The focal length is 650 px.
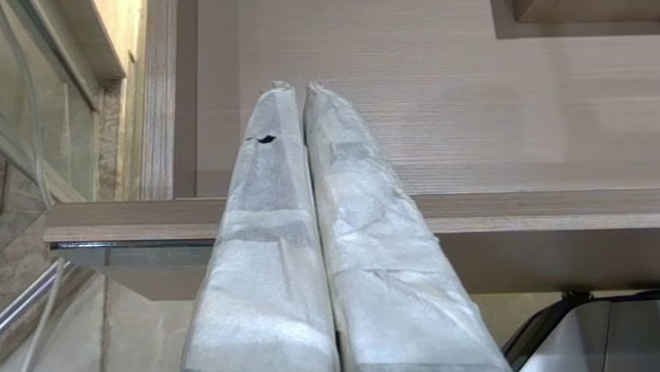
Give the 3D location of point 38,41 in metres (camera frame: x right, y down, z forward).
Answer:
(-0.228, -0.112, 0.468)

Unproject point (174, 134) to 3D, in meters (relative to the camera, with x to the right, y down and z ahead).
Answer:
(-0.084, -0.027, 0.332)

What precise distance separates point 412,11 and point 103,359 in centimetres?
42.9

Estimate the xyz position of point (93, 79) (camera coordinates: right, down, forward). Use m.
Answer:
(-0.240, -0.107, 0.616)

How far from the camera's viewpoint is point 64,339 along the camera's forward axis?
61.0cm

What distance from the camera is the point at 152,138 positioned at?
326 mm

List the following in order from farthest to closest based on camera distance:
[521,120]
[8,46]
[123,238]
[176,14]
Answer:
1. [521,120]
2. [8,46]
3. [176,14]
4. [123,238]

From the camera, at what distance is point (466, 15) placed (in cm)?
49.0

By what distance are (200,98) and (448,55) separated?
184 millimetres

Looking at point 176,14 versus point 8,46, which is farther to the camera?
point 8,46

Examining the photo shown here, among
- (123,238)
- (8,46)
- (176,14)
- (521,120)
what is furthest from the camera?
(521,120)

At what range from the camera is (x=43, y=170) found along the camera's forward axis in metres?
0.470

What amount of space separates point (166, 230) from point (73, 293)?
0.425m

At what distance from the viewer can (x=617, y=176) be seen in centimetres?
47.2

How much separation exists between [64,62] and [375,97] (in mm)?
277

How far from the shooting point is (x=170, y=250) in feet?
0.857

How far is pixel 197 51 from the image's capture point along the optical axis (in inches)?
18.00

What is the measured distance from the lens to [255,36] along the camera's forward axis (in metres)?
0.467

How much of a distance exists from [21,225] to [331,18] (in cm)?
37.9

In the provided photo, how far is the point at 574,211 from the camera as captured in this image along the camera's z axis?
0.908 feet

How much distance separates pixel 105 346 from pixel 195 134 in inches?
11.68

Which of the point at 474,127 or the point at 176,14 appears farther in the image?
the point at 474,127

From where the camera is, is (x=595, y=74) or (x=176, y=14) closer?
(x=176, y=14)
